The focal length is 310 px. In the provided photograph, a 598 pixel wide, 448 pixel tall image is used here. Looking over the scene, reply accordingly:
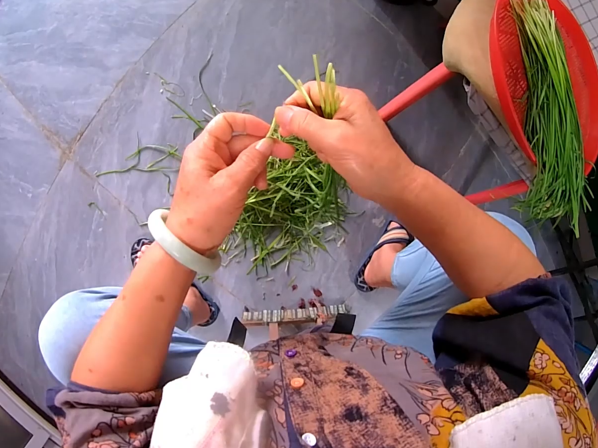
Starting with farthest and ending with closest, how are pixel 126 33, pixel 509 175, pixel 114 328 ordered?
pixel 509 175 > pixel 126 33 > pixel 114 328

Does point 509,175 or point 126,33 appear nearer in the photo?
point 126,33

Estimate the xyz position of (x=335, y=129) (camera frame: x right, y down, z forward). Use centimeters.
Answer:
(3.0, -7.3, 23.0)

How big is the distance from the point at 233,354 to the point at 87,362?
142 mm

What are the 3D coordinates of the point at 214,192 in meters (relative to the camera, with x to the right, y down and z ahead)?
(-0.064, -0.024, 0.228)

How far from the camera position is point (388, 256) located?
0.662m

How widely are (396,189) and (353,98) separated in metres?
0.081

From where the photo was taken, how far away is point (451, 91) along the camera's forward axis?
0.710m

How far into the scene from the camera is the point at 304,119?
23.7 cm

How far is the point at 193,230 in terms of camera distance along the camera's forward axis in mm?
228

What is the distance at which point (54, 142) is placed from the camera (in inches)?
23.13

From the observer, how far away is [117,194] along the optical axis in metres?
0.642

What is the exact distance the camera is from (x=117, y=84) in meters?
0.594

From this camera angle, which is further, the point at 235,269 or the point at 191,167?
the point at 235,269

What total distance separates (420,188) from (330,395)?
7.23 inches

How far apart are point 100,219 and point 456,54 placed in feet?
2.731

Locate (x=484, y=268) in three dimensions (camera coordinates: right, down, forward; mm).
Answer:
(176, 42, 247)

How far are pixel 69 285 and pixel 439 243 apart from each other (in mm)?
850

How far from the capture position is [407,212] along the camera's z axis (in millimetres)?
255

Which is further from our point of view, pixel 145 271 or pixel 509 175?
pixel 509 175

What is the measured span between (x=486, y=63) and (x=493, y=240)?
30.3cm

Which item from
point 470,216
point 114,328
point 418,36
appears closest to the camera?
point 114,328

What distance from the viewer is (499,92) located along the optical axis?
0.344m
